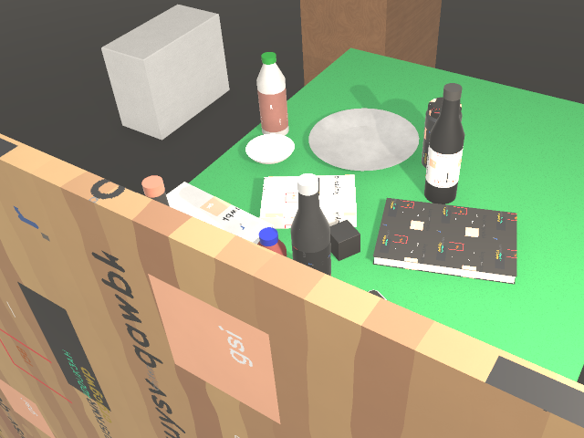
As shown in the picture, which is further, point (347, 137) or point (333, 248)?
point (347, 137)

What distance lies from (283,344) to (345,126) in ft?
3.59

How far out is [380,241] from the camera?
111.1 cm

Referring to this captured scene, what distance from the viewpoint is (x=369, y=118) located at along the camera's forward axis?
1417 millimetres

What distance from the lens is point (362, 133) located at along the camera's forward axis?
1.39 metres

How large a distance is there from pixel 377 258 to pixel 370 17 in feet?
5.23

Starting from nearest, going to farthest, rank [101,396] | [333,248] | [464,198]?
[101,396], [333,248], [464,198]

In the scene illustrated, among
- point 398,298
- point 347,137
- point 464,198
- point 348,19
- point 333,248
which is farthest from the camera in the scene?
point 348,19

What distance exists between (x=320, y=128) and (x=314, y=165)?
0.12 meters

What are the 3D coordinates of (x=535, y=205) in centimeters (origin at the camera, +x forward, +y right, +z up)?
(118.4, 44.9, 2.4)

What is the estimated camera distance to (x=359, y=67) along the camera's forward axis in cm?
161.4

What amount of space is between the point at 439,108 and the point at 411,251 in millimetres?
293

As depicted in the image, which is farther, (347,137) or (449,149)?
(347,137)

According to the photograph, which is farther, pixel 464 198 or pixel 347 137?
pixel 347 137

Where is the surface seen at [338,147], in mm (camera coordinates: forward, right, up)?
(1353, 99, 151)

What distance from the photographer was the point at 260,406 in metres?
0.42

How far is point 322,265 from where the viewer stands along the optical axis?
98.8cm

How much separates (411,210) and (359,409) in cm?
84.7

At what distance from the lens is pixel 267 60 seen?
1.29 m

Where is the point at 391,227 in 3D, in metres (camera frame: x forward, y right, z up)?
(1.135, 0.177, -0.015)

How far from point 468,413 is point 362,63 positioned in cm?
142.3

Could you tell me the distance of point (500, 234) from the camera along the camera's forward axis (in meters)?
1.10

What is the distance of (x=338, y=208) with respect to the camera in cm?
116.9
